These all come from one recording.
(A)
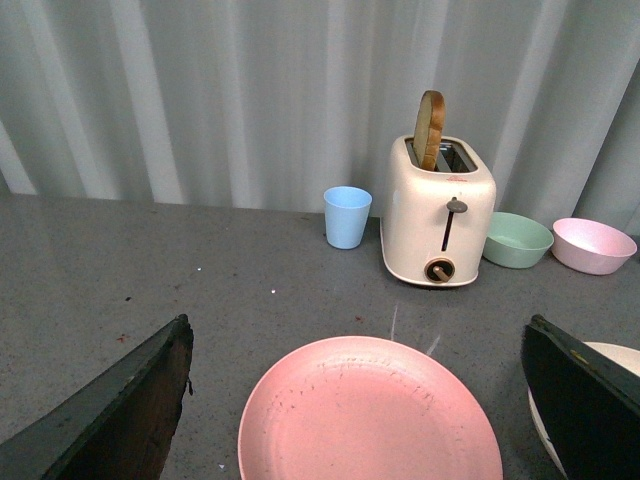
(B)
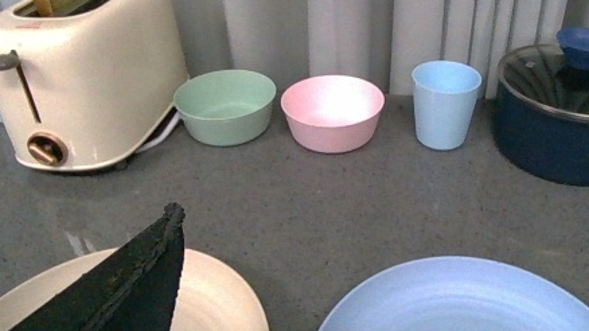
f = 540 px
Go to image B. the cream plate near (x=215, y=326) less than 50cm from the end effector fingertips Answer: Yep
